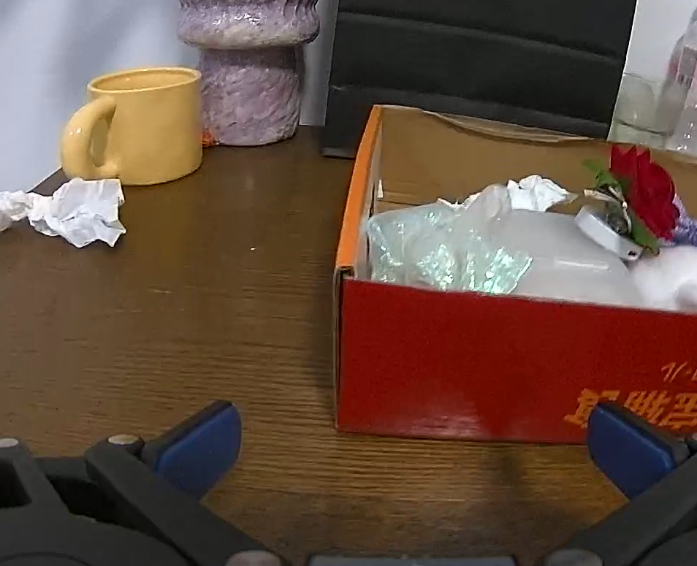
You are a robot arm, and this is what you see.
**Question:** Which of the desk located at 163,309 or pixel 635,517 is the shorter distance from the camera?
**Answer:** Pixel 635,517

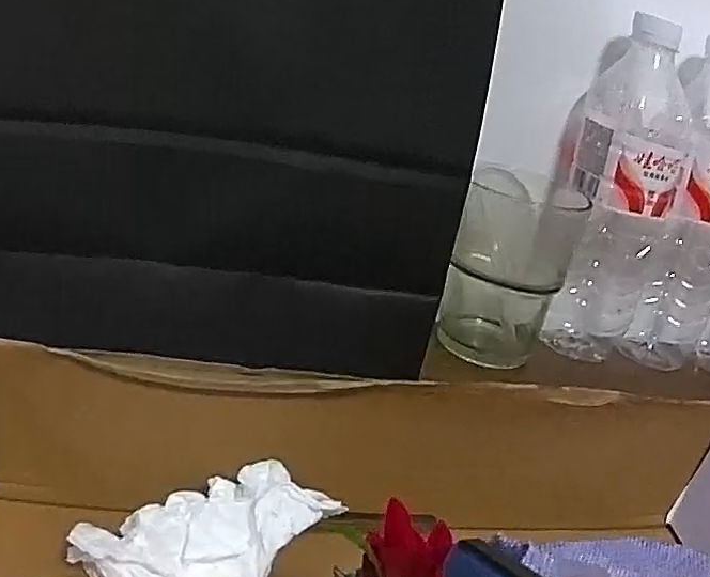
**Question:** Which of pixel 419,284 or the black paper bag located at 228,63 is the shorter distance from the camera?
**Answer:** The black paper bag located at 228,63

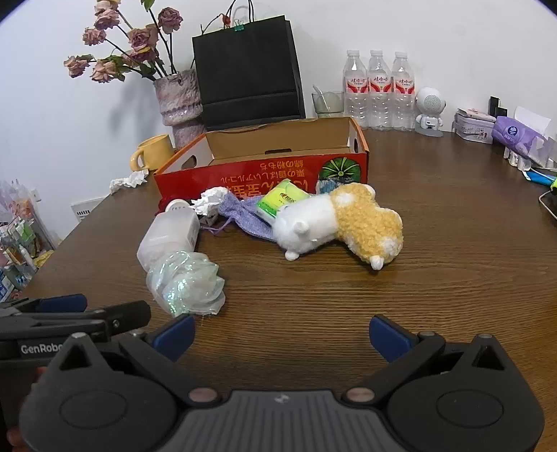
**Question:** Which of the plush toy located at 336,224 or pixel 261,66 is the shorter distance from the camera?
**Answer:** The plush toy located at 336,224

